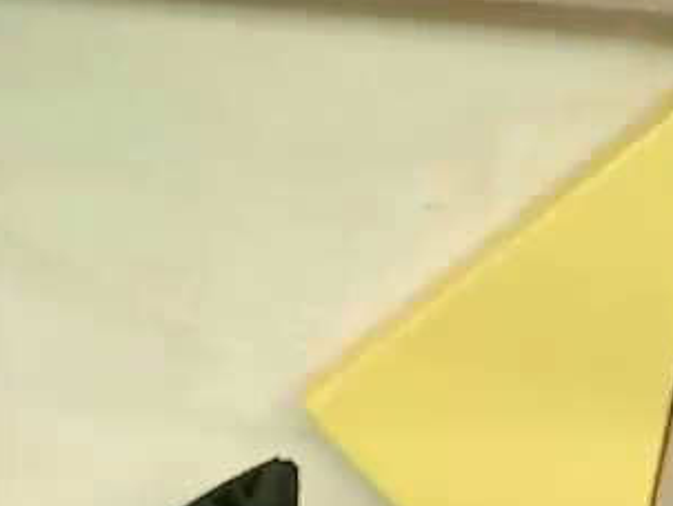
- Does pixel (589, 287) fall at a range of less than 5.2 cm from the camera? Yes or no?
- no
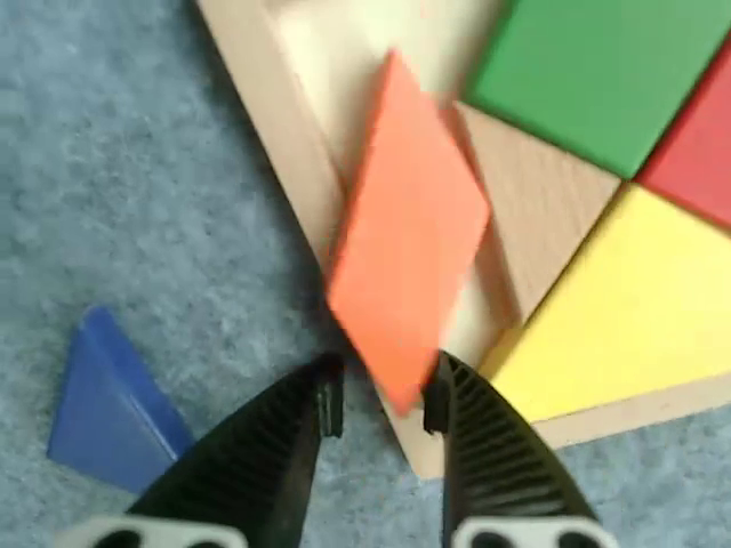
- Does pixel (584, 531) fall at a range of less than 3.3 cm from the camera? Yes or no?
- no
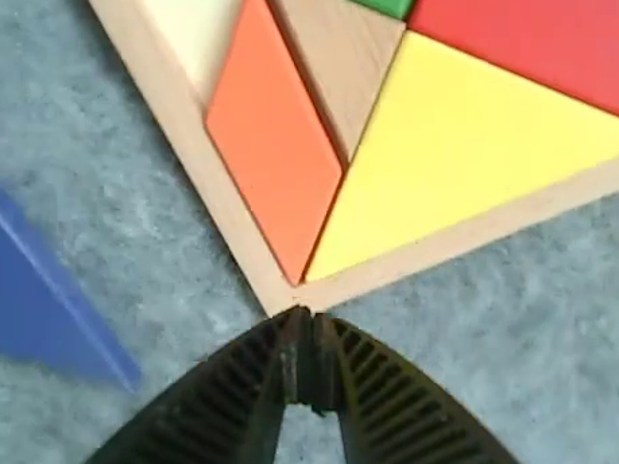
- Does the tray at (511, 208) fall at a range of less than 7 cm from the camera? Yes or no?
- no
